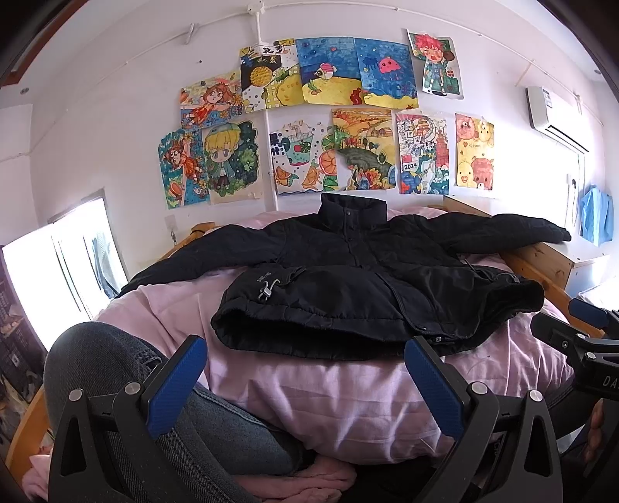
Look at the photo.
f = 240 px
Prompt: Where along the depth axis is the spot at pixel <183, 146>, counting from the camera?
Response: 0.888 m.

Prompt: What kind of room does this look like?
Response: A bedroom

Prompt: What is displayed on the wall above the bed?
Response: Colourful drawings and paintings

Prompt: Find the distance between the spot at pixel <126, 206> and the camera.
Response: 1.018 m.

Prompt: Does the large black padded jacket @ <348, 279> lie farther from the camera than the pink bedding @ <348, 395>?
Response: Yes.

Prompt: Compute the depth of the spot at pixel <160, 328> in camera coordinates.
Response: 0.261 m.

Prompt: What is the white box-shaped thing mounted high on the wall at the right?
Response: It is an air conditioner.

